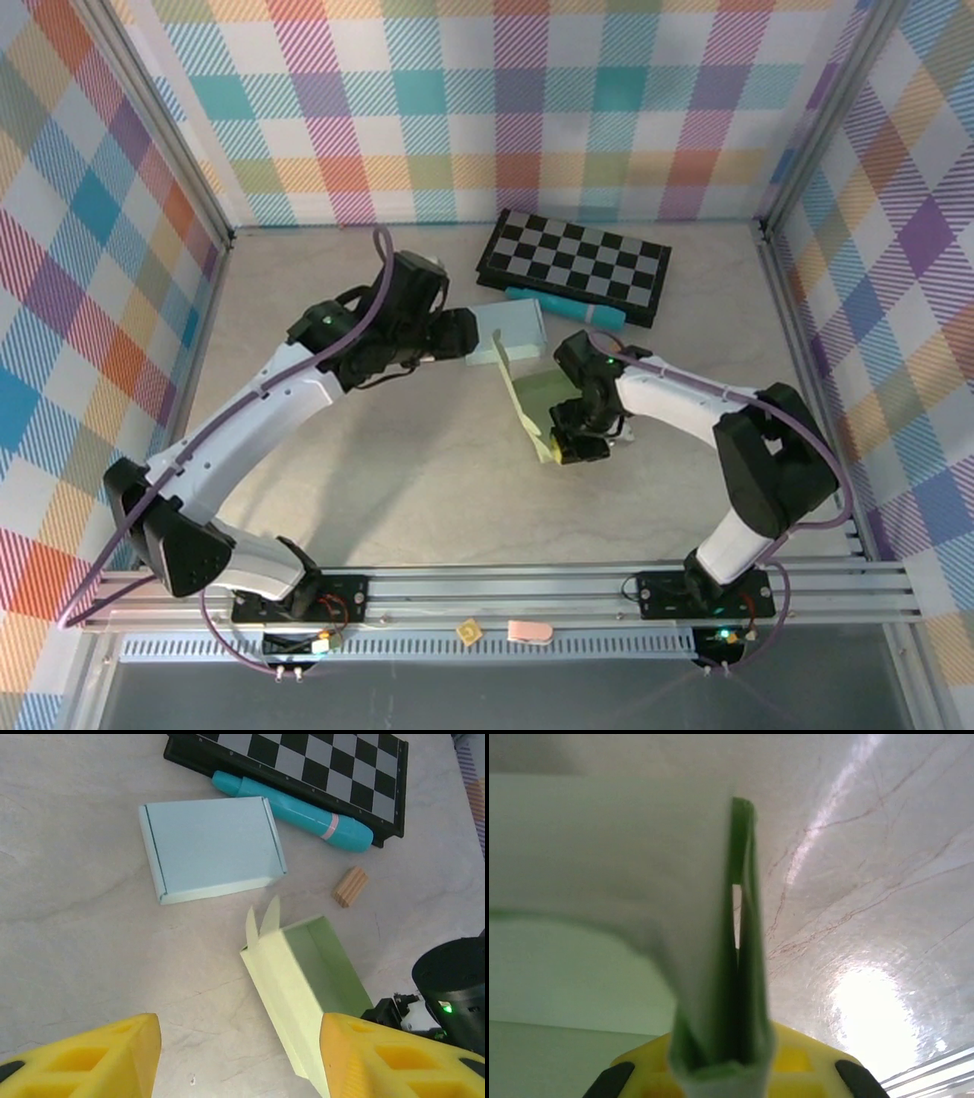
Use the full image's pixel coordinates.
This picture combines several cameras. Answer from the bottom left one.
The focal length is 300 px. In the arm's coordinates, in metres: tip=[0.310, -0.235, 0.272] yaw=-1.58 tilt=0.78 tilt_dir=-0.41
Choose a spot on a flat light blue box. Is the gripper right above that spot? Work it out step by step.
Flat light blue box: pixel (212, 847)
Spot straight below the gripper: (154, 1004)
Offset right in the image: about 0.047 m
Offset up in the image: about 0.169 m
Image right, in the arm's axes = (cos(yaw), sin(yaw)) = (cos(-1.58), sin(-1.58)) = (-0.009, -1.000)
Image up, in the arm's axes = (-sin(yaw), cos(yaw)) = (1.000, -0.009)
Move = offset right * image right + offset up * image up = 0.047 * (-0.009, -1.000) + 0.169 * (1.000, -0.009) = (0.169, -0.049) m
New position = tip + move = (0.310, -0.235) + (0.169, -0.049) = (0.479, -0.284) m
Length of the move = sqrt(0.169^2 + (-0.049)^2) = 0.176 m
Lined up (within 0.02 m)? 0.176 >= 0.02, so no
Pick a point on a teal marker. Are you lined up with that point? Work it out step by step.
Teal marker: pixel (295, 802)
Spot straight below the gripper: (154, 1004)
Offset right in the image: about 0.159 m
Offset up in the image: about 0.255 m
Image right, in the arm's axes = (cos(yaw), sin(yaw)) = (cos(-1.58), sin(-1.58)) = (-0.009, -1.000)
Image up, in the arm's axes = (-sin(yaw), cos(yaw)) = (1.000, -0.009)
Move = offset right * image right + offset up * image up = 0.159 * (-0.009, -1.000) + 0.255 * (1.000, -0.009) = (0.254, -0.161) m
New position = tip + move = (0.310, -0.235) + (0.254, -0.161) = (0.564, -0.396) m
Length of the move = sqrt(0.254^2 + (-0.161)^2) = 0.301 m
Lined up (within 0.02 m)? 0.301 >= 0.02, so no
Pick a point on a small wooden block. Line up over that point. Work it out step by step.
Small wooden block: pixel (351, 885)
Spot straight below the gripper: (154, 1004)
Offset right in the image: about 0.259 m
Offset up in the image: about 0.159 m
Image right, in the arm's axes = (cos(yaw), sin(yaw)) = (cos(-1.58), sin(-1.58)) = (-0.009, -1.000)
Image up, in the arm's axes = (-sin(yaw), cos(yaw)) = (1.000, -0.009)
Move = offset right * image right + offset up * image up = 0.259 * (-0.009, -1.000) + 0.159 * (1.000, -0.009) = (0.157, -0.260) m
New position = tip + move = (0.310, -0.235) + (0.157, -0.260) = (0.467, -0.495) m
Length of the move = sqrt(0.157^2 + (-0.260)^2) = 0.304 m
Lined up before the move (within 0.02 m)? 0.304 >= 0.02, so no
